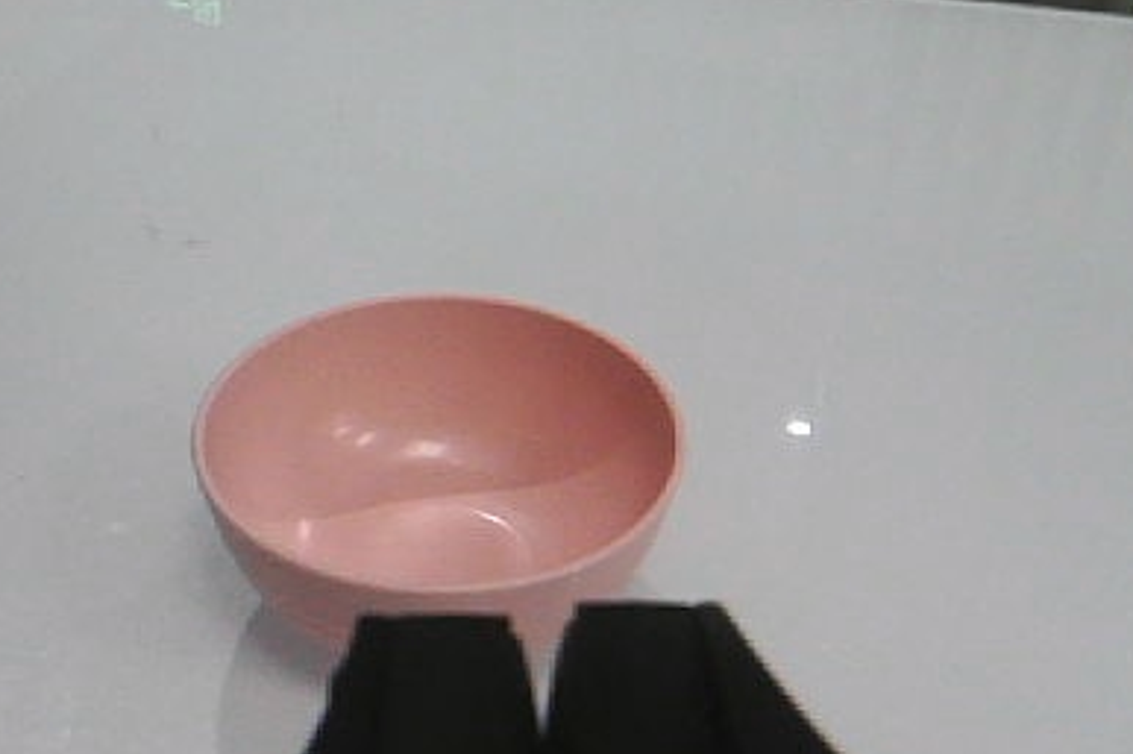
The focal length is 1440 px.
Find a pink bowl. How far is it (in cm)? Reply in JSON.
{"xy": [430, 453], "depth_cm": 45.3}
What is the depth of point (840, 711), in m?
0.394
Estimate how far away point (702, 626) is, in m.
0.113
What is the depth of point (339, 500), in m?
0.429
